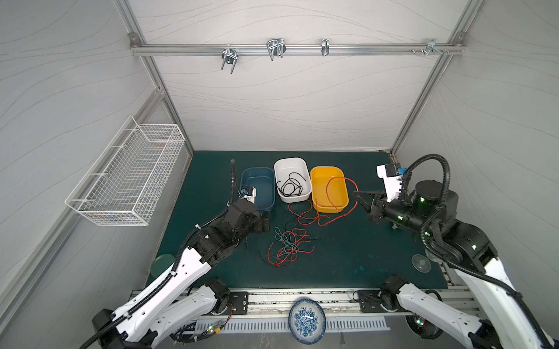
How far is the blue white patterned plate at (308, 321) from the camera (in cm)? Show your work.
True size ≈ 12.4 cm
Endpoints: (288, 321), (327, 321)
Apparent size = 327 - 288 = 39 px
Focal length ≈ 210 px
Depth = focal length × true size / apparent size = 210 × 12.4 / 39 = 66.8 cm
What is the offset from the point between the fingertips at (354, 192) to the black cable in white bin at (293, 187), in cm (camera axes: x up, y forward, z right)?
-2.1, 46.1, -15.7
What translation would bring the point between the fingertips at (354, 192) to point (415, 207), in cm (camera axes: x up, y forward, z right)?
-1.4, -16.4, 7.5
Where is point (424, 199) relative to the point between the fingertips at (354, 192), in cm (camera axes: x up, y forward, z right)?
0.6, -18.9, 7.7
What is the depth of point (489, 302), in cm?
39.5
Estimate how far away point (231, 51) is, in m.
0.79
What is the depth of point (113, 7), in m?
0.71
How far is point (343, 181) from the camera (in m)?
1.03
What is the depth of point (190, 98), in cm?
99.1
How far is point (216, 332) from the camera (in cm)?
68.5
